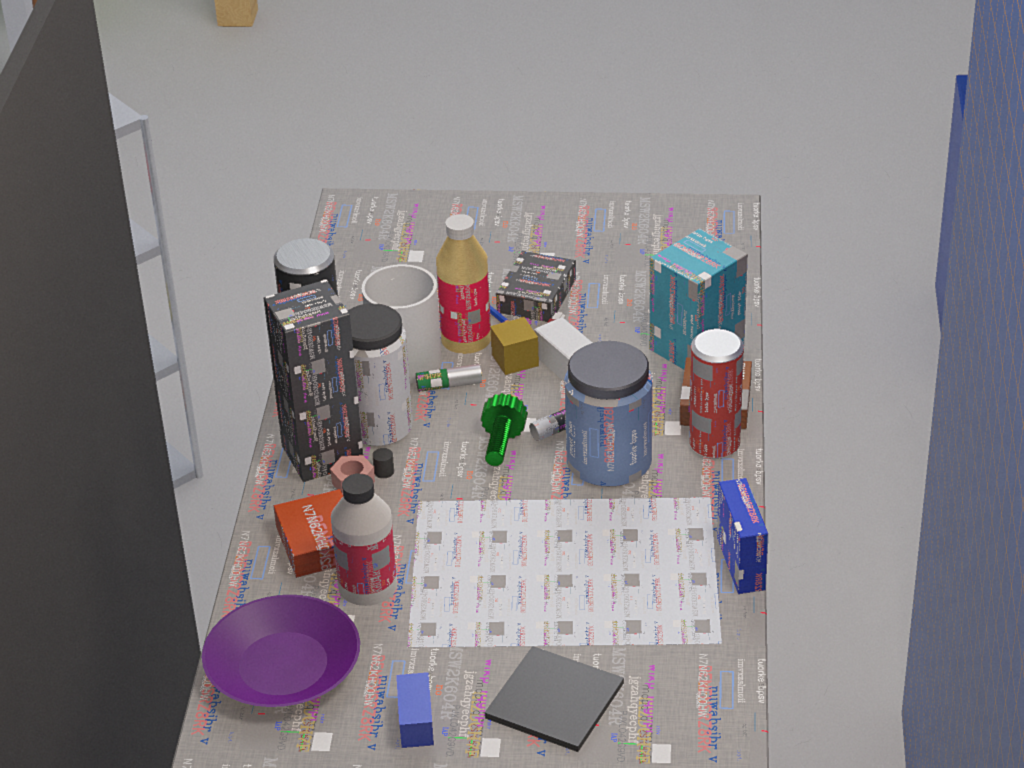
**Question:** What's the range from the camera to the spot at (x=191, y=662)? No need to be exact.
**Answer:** 11 ft

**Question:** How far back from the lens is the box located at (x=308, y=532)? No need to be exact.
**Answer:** 7 ft

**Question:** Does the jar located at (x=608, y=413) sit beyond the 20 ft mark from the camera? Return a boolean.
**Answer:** false

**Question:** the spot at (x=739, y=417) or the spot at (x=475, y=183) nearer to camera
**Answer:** the spot at (x=739, y=417)

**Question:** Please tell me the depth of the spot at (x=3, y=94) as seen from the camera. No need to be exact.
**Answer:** 8 ft

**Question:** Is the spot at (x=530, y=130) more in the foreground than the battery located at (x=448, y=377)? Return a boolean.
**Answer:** false

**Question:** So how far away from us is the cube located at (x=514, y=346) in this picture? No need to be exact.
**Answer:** 8 ft

